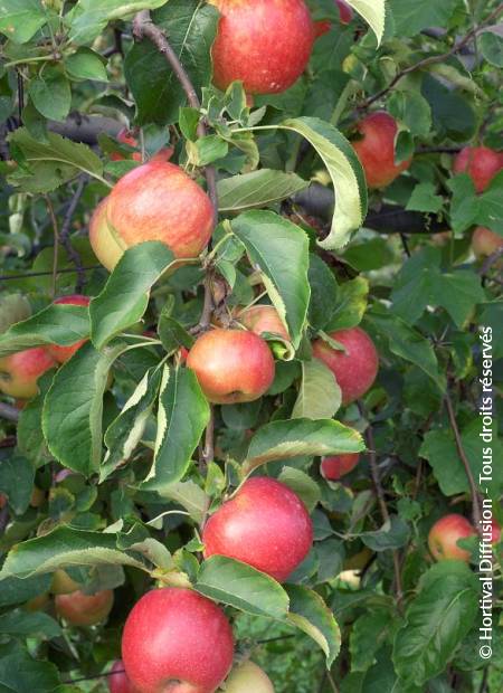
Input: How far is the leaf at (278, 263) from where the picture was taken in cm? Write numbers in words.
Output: Ninety-two centimetres
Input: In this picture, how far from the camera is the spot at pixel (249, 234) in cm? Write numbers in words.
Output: Ninety-three centimetres
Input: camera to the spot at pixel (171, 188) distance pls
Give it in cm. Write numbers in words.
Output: Ninety-four centimetres
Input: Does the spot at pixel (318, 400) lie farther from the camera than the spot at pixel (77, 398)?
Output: Yes
